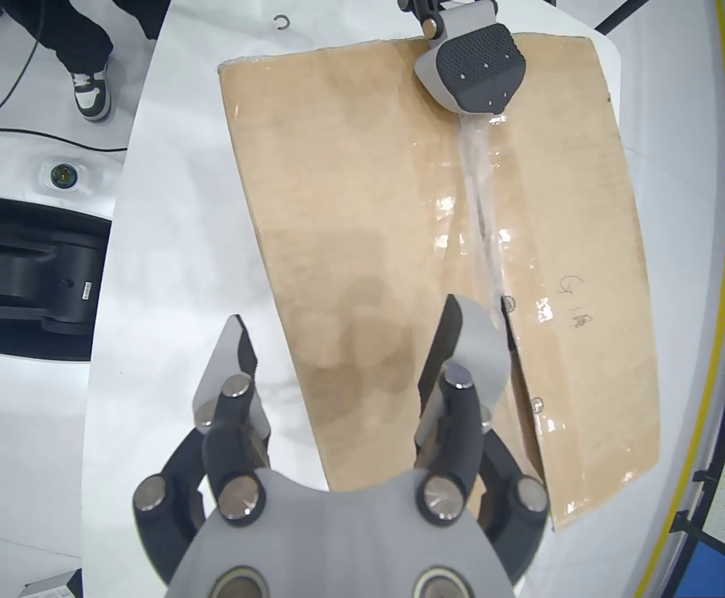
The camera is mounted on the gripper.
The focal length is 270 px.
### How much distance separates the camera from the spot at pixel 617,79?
About 34.7 cm.

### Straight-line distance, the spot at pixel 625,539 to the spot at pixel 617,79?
About 196.6 cm.

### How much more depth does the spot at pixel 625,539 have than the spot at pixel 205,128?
About 92.8 cm.

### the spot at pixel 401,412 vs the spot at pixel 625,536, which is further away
The spot at pixel 625,536.

